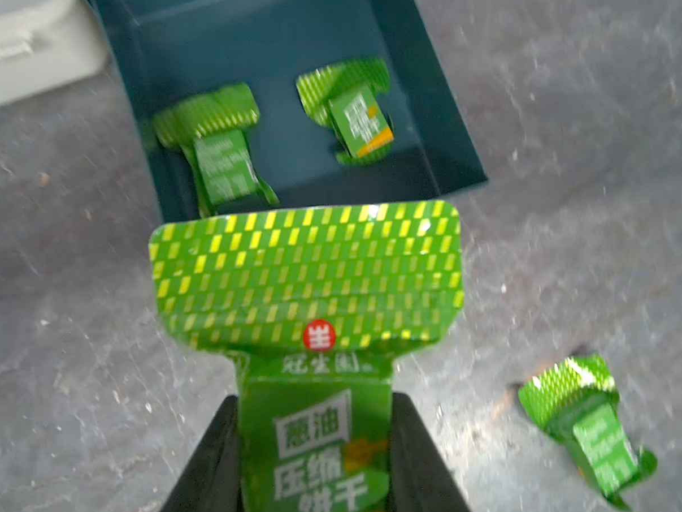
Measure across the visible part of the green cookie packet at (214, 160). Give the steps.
Physical size: about 7.4 cm
Edge pixels: (200, 94), (224, 204)
Size in the image = sqrt((224 - 200)^2 + (204 - 94)^2) = 113 px
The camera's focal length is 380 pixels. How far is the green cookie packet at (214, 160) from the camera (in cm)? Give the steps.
Distance from the camera = focal length * physical size / size in the image = 380 * 7.4 / 113 = 24.9 cm
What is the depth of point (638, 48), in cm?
31.1
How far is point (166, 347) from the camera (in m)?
0.251
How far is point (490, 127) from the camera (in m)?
0.292
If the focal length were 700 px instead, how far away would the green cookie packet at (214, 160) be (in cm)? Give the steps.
Distance from the camera = focal length * physical size / size in the image = 700 * 7.4 / 113 = 45.8 cm
